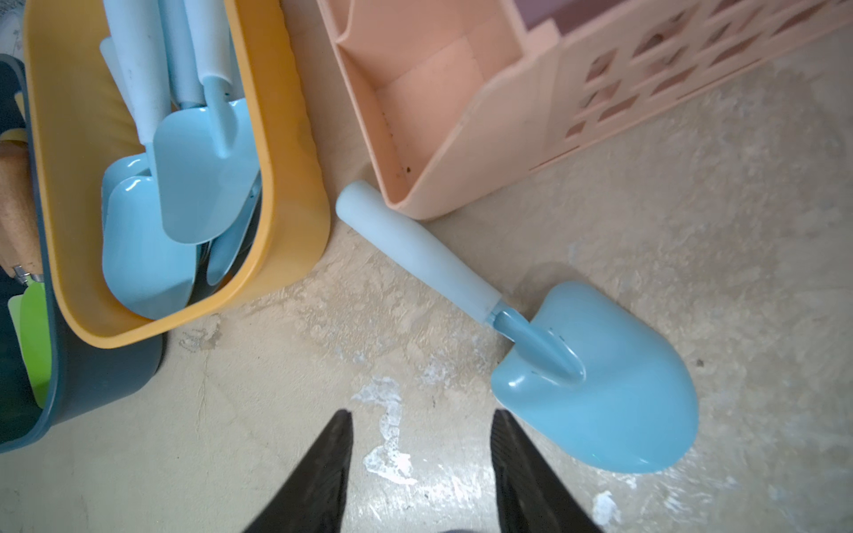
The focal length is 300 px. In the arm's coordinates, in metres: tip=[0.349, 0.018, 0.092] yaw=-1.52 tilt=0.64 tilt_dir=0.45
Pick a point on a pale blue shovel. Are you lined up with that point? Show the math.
Pale blue shovel: at (596, 383)
Going straight down, the gripper lands at: (461, 376)
Offset right in the picture ≈ 0.063 m
Offset up in the picture ≈ 0.006 m (as if seen from straight overhead; perspective puts the point's pixel below the landing spot)
Picture right, in the arm's axes = (cos(yaw), sin(yaw)) = (cos(-1.52), sin(-1.52)) = (0.051, -0.999)
Picture up, in the arm's axes = (-sin(yaw), cos(yaw)) = (0.999, 0.051)
Move = offset right · picture right + offset up · picture up = 0.063 · (0.051, -0.999) + 0.006 · (0.999, 0.051) = (0.009, -0.063) m
Goal = tip + move = (0.349, 0.018) + (0.009, -0.063) = (0.358, -0.045) m
Distance to move = √(0.009² + (-0.063)²) = 0.064 m
Lined up (within 0.02 m)? 0.064 ≥ 0.02, so no
